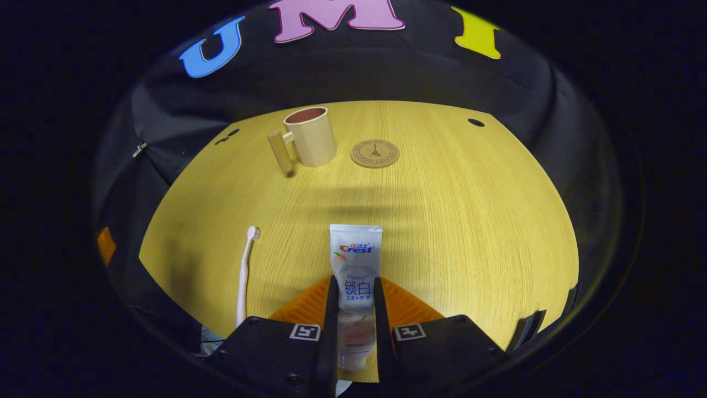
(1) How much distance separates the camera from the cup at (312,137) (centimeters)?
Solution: about 26.2 centimeters
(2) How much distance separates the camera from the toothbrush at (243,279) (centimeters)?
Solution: about 18.1 centimeters
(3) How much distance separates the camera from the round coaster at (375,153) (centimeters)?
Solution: about 30.8 centimeters
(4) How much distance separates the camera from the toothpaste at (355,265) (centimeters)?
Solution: about 13.4 centimeters
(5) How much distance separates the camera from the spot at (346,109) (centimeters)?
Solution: about 46.5 centimeters
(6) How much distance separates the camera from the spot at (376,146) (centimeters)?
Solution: about 32.3 centimeters
